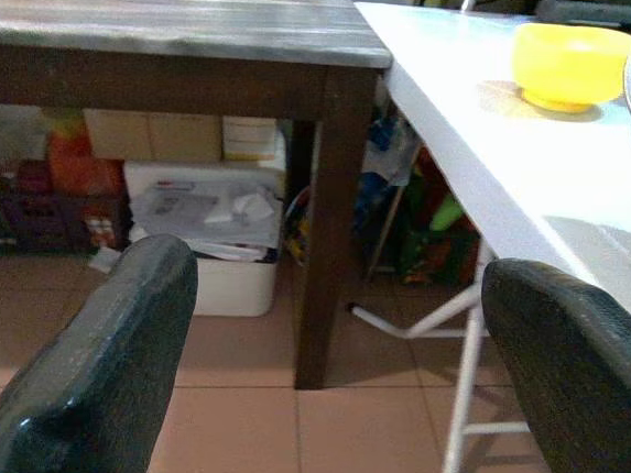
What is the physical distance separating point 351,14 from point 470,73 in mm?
261

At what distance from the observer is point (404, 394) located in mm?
962

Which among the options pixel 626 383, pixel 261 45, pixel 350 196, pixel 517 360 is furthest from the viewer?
pixel 350 196

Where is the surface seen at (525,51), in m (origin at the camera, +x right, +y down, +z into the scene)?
(0.174, -0.153, 0.370)

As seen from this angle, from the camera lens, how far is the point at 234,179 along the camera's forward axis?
1.06m

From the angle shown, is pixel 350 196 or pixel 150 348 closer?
pixel 150 348

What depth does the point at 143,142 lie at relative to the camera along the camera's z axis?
103.2cm

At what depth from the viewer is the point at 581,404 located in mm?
69

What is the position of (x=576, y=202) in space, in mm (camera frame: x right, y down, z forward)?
(149, -19, 255)

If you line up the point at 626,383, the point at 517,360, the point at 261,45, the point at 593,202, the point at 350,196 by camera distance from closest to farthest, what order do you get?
1. the point at 626,383
2. the point at 517,360
3. the point at 593,202
4. the point at 261,45
5. the point at 350,196

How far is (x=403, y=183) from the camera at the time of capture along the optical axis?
2.938 ft

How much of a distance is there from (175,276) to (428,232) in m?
1.01

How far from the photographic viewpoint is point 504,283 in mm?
95

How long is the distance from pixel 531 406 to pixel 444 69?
0.43 m

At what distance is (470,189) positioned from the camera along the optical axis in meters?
0.32

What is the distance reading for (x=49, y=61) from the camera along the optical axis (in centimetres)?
49.4

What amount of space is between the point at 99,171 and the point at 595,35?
103.7 cm

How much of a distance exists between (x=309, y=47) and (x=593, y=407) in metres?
0.48

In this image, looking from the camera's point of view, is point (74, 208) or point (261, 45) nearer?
point (261, 45)

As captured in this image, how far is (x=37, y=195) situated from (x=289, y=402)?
79.2 cm

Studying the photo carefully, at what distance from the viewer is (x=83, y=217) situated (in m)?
1.15

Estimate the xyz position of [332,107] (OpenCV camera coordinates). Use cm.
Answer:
(2.0, -15.9, 55.3)

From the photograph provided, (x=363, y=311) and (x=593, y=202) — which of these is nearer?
(x=593, y=202)
